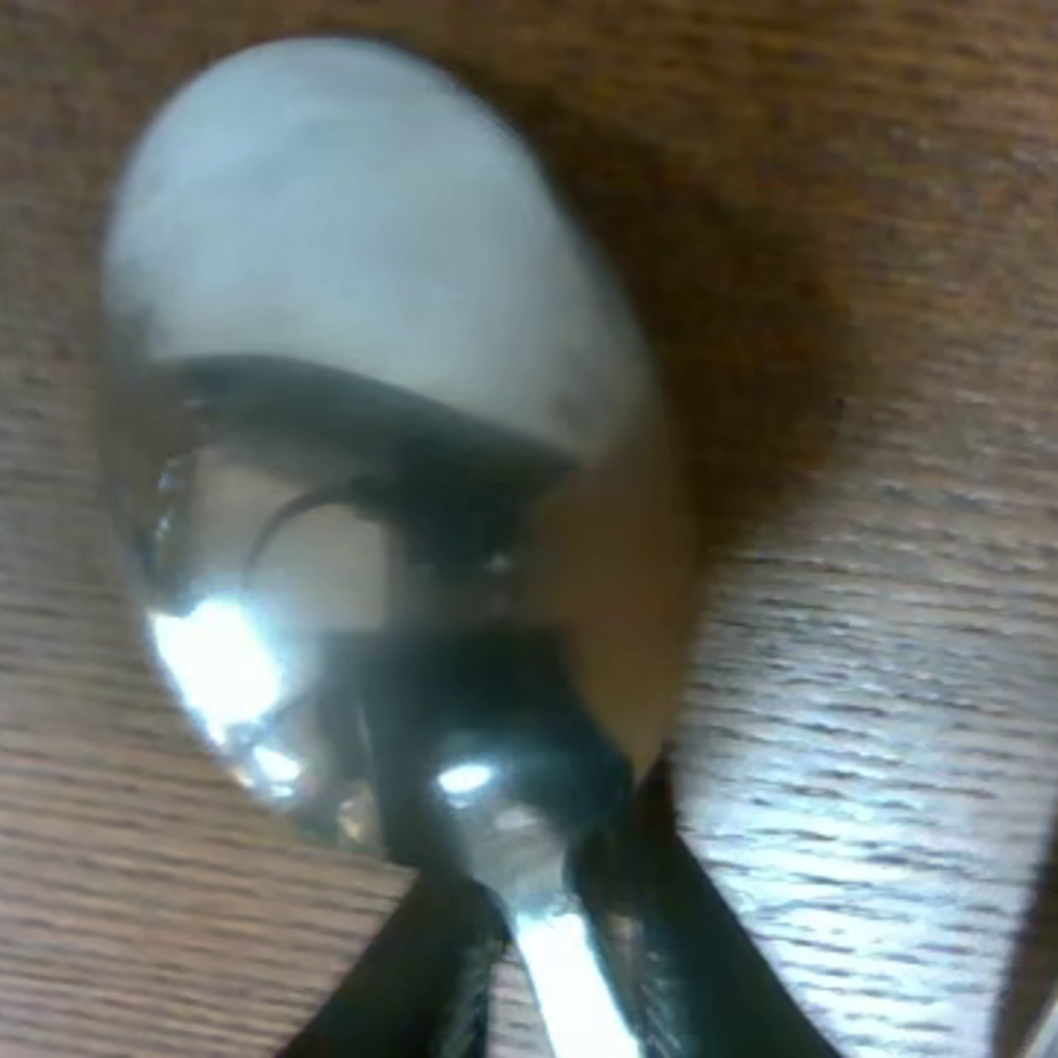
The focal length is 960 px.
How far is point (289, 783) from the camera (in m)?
0.08
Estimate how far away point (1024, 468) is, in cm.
8.4
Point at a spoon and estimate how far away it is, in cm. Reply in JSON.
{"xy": [401, 489], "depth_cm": 7.0}
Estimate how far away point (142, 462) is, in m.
0.07
